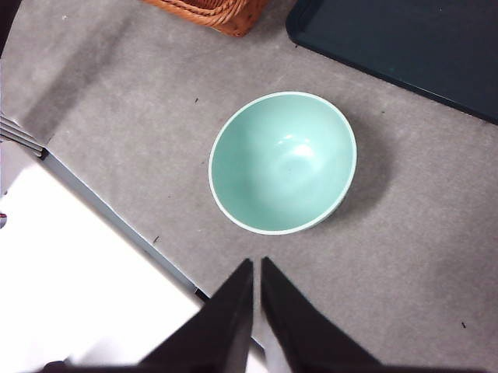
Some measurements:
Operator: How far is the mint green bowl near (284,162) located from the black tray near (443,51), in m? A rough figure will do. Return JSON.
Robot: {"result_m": 0.17}
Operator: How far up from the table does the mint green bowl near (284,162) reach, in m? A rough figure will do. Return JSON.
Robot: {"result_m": 0.05}
